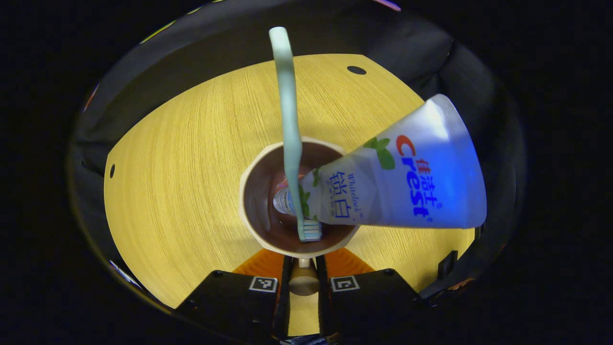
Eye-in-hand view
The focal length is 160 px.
**Is the spot at pixel (388,229) nearer than 30 cm to the camera or not?**
Yep

**what is distance of the spot at pixel (368,70) to the camera
A rough figure will do.**
32 cm

**Between the spot at pixel (394,84) and the spot at pixel (205,265), what's closest to the camera?**
The spot at pixel (205,265)

**Please tell me the depth of the spot at pixel (192,242) as seen from the camera. A rough figure will do.**
20 cm

